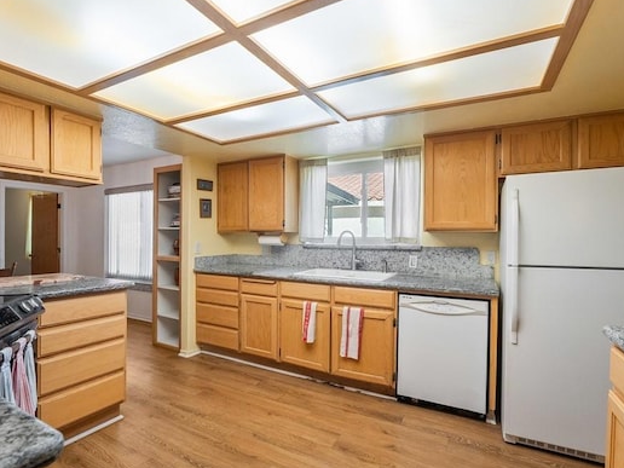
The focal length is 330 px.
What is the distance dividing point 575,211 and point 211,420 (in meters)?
2.54

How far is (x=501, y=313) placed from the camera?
229 cm

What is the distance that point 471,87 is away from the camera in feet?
5.91

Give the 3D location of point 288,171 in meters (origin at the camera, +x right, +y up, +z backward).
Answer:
(-0.24, 0.64, -3.36)

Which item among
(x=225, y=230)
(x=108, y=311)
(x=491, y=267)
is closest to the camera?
(x=108, y=311)

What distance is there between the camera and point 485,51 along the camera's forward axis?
1.41 metres

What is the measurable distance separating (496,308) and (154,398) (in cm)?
254

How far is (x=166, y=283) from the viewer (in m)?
3.79

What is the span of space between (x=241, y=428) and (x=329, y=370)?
855 millimetres

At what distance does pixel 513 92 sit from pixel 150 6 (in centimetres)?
183

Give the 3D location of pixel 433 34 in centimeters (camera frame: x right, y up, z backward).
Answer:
(49, 81, -132)

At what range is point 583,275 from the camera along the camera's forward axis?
1.80m

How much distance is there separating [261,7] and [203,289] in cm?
278

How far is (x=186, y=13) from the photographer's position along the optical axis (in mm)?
1200

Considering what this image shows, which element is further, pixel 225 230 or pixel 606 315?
pixel 225 230

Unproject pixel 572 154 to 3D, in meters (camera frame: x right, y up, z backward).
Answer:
(1.72, 0.53, -2.18)

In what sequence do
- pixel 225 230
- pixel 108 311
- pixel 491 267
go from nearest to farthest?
pixel 108 311 → pixel 491 267 → pixel 225 230

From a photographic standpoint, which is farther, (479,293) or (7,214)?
(7,214)

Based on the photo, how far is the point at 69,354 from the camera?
6.33 feet

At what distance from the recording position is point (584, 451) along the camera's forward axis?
1835 mm

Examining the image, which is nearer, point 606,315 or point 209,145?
point 606,315

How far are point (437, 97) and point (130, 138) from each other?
239cm

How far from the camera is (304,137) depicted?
8.83 feet
